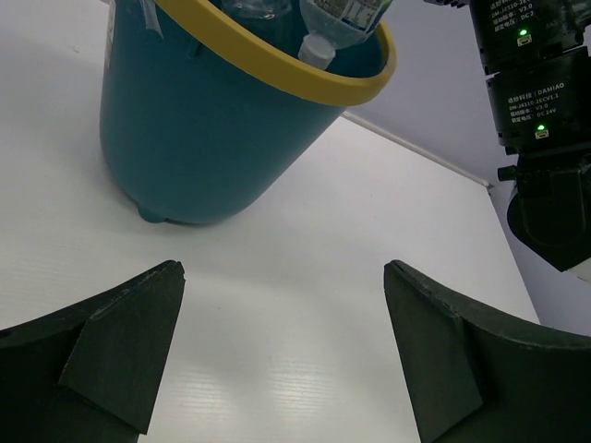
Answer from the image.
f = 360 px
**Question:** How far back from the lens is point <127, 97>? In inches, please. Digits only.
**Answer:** 11.8

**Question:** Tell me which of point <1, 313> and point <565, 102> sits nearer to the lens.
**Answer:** point <565, 102>

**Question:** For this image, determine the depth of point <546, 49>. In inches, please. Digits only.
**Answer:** 8.2

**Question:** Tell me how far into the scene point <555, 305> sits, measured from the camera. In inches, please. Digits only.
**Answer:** 32.5

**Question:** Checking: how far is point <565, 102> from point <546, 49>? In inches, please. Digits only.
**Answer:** 1.3

